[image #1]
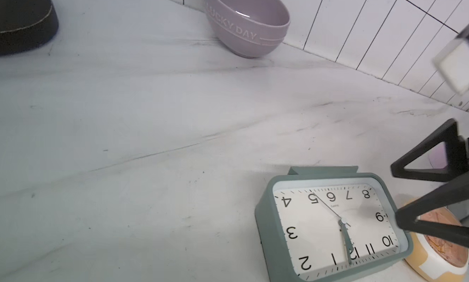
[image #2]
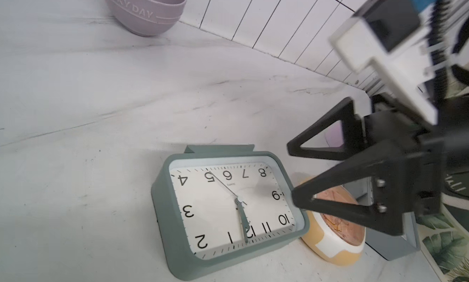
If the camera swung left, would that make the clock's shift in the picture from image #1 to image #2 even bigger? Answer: No.
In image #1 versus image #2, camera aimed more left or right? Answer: Left.
